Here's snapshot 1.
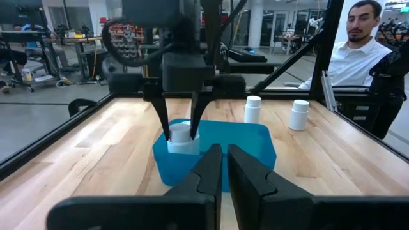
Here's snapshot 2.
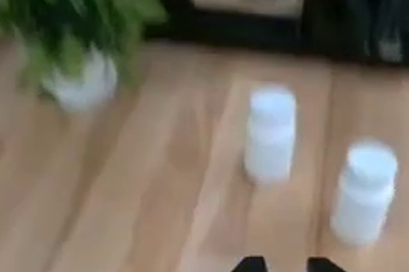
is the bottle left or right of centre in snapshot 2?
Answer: right
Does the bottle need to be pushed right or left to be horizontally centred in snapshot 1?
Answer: left
